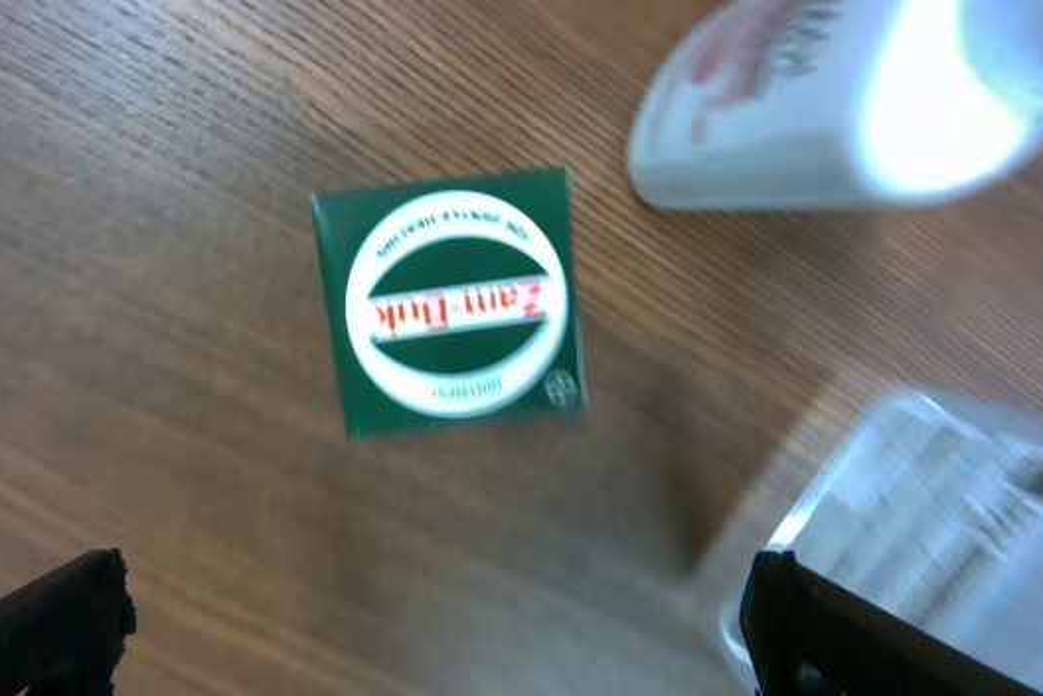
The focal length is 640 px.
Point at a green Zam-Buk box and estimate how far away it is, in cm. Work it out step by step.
Location: (445, 254)
Edges: (331, 318), (576, 285)
Size in pixels = sqrt((576 - 331)**2 + (318 - 285)**2) = 247 px
Real size ~ 6.2 cm
Depth = focal length * real size / size in pixels = 640 * 6.2 / 247 = 16.1 cm
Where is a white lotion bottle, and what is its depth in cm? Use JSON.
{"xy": [830, 101], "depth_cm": 9.7}
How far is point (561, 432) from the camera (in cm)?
19.8
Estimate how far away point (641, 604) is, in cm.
21.4
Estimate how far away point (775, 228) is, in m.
0.19
